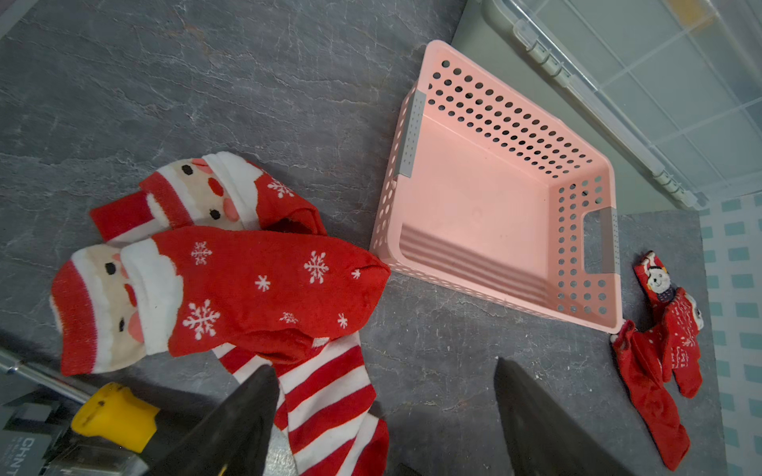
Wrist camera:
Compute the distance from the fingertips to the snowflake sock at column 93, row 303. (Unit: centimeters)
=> 20.9 cm
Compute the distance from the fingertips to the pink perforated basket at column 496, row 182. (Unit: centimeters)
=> 32.9 cm
